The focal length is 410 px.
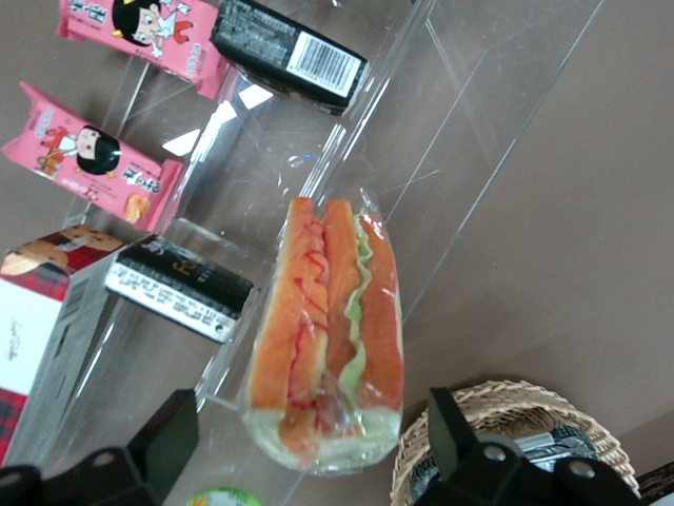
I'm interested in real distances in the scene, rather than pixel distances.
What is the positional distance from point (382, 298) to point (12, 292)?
0.242 meters

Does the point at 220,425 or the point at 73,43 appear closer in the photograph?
the point at 220,425

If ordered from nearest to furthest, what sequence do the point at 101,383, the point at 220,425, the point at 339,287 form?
the point at 339,287 → the point at 220,425 → the point at 101,383

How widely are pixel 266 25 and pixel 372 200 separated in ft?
0.620

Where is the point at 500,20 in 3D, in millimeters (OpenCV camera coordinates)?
(131, -191, 330)

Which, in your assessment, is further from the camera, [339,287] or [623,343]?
[623,343]

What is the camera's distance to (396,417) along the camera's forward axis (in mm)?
117

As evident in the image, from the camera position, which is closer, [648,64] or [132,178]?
[132,178]

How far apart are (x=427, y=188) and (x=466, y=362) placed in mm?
178

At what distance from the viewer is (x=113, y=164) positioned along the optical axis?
0.280 m

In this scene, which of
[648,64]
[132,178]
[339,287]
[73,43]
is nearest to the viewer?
[339,287]

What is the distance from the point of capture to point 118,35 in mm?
260

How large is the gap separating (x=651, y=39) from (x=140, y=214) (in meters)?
0.434

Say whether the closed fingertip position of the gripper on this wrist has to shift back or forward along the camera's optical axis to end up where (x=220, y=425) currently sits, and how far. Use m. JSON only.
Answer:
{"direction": "forward", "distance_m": 0.091}

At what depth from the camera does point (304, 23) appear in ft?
1.060

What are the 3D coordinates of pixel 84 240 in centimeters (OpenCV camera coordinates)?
(-19.0, -0.9, 29.7)

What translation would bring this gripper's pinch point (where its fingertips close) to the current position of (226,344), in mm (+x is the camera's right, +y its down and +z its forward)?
(-59, 1, 90)

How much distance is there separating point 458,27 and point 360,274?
0.272 meters

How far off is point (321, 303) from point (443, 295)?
26.0cm

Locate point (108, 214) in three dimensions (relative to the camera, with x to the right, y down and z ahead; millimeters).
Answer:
(-201, -34, 348)

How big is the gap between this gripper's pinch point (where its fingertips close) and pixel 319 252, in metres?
0.056

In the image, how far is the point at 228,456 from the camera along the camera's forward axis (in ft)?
0.810

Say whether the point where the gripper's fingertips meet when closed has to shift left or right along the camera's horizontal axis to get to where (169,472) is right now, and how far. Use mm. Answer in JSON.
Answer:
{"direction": "left", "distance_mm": 40}

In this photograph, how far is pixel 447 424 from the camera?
111 mm

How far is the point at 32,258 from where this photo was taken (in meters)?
0.249

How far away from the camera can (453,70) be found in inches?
13.28

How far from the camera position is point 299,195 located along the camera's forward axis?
1.164 ft
